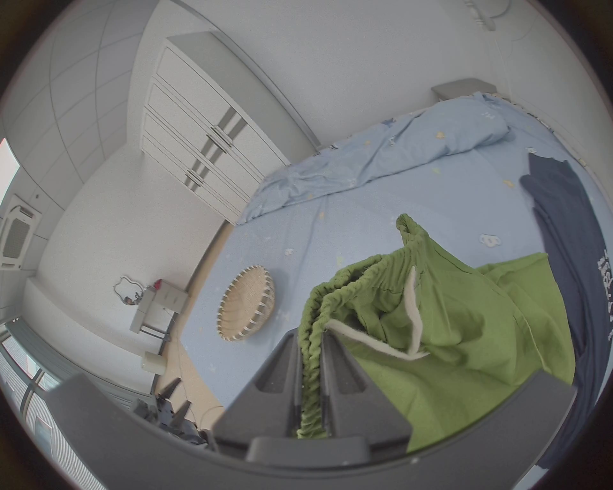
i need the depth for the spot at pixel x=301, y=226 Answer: 2 feet
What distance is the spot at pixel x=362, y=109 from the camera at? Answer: 4 feet
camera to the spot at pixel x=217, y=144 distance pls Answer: 4 feet
